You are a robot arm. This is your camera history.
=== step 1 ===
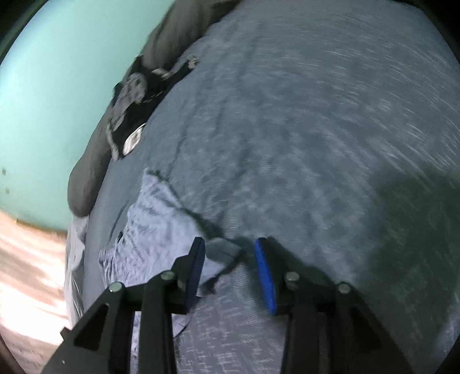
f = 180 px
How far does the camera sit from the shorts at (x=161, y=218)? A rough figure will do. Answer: 8 in
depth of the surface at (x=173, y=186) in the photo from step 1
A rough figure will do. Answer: 9 in
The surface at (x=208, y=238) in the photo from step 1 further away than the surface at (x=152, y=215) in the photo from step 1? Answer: no
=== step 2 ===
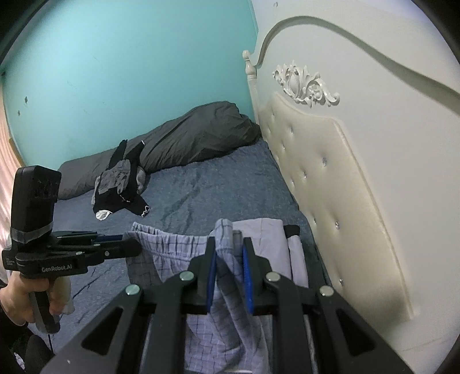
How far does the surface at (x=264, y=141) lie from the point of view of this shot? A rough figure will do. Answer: 37 in
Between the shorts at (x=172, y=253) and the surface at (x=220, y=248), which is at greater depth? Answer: the shorts at (x=172, y=253)
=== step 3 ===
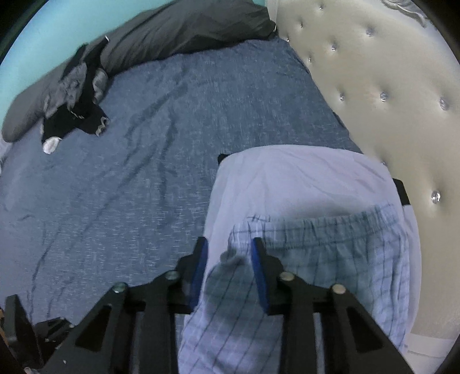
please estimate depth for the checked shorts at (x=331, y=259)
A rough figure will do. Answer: 5 in
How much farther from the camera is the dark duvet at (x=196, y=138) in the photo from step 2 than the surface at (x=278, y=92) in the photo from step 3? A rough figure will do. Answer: 21 in
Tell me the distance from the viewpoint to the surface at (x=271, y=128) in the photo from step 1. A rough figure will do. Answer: 6 in
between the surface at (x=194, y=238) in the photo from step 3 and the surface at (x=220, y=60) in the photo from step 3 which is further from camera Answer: the surface at (x=220, y=60) in the photo from step 3
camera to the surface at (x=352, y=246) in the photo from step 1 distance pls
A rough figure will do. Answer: 3 in
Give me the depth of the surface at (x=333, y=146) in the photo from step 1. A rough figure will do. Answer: 4 in
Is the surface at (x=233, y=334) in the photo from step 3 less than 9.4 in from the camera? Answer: yes
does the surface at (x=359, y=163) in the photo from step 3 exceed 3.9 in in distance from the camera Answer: yes
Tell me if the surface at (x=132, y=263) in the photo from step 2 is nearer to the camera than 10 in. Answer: yes
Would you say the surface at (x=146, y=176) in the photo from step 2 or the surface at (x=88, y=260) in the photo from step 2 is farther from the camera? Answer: the surface at (x=146, y=176) in the photo from step 2
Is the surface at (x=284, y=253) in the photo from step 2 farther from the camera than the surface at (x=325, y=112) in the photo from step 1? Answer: yes
